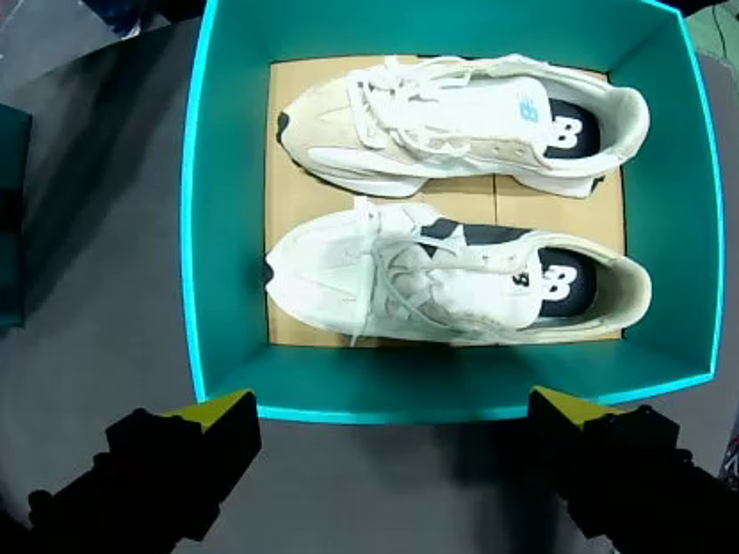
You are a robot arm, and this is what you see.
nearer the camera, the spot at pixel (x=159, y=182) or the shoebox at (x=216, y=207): The shoebox at (x=216, y=207)
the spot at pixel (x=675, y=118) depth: 8 inches
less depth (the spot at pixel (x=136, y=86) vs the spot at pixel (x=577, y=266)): The spot at pixel (x=577, y=266)
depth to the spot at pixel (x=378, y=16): 10 inches
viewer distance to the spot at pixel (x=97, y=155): 14 inches
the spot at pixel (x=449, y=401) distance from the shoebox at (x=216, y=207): 8 inches
